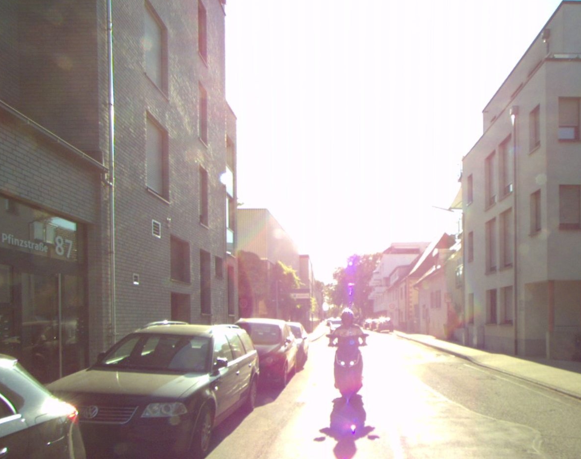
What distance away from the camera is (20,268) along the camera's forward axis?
7.84 meters

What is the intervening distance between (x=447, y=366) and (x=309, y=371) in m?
4.81

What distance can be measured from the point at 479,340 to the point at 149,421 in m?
18.5

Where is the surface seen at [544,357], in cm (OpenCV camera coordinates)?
(918, 448, 1456)

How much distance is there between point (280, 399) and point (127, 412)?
5.24 m

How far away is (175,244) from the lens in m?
14.3

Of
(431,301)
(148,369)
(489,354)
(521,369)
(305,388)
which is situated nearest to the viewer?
(148,369)

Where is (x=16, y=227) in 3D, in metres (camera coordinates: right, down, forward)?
(-5.51, 0.07, 10.27)

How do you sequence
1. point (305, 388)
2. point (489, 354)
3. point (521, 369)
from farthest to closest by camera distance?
point (489, 354) → point (521, 369) → point (305, 388)

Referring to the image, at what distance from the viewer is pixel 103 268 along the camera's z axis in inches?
385

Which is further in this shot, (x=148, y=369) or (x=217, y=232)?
(x=217, y=232)

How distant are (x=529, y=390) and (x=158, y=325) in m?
9.39

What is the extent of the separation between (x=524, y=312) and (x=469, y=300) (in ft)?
22.4

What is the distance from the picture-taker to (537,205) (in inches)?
608

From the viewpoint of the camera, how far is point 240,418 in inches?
284

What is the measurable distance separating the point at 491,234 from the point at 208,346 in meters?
17.2

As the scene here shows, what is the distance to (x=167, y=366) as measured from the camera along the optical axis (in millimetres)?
6771

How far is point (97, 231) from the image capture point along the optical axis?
9.78 meters

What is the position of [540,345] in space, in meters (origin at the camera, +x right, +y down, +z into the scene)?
(9.20, 4.13, 14.93)

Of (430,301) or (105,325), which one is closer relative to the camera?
(105,325)

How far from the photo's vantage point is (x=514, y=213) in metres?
17.0

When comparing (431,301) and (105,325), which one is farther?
(431,301)

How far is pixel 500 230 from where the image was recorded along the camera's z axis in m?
18.3
